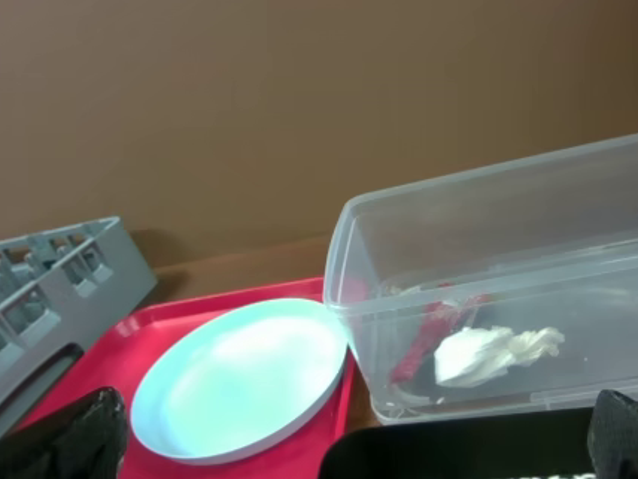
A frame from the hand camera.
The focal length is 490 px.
Query: Camera distance of the spot at pixel [464, 314]? No need to be exact.
Result: Approx. 28 cm
Query: Depth estimate for the spot at pixel [623, 412], please. No need to be exact.
Result: Approx. 8 cm
Query: The spot at pixel [464, 314] and the spot at pixel [383, 366]: distance? No need to be exact.
Result: Approx. 7 cm
Query: Tell me the distance between the spot at pixel [465, 179] and the spot at pixel [623, 412]. No need to be exact.
Result: Approx. 35 cm
